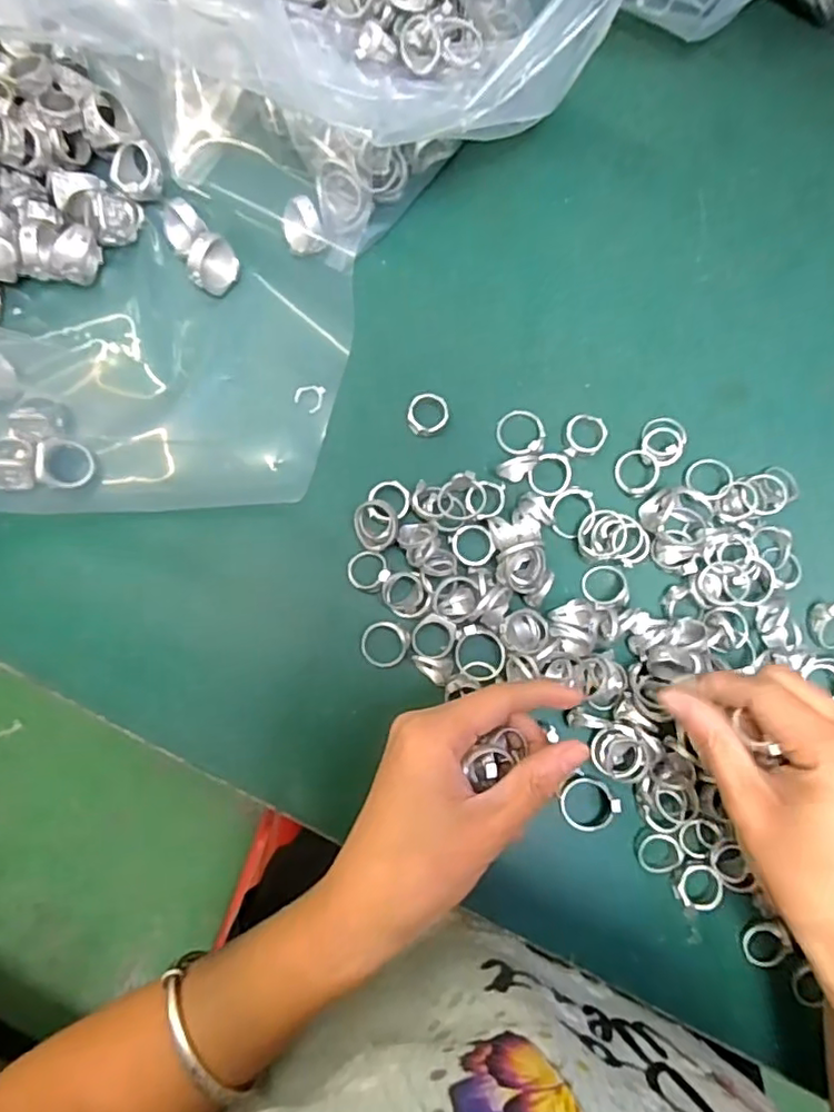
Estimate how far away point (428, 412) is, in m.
0.34
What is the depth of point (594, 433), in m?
0.35
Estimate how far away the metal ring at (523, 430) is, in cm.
34.9
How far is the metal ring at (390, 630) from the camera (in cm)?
32.9
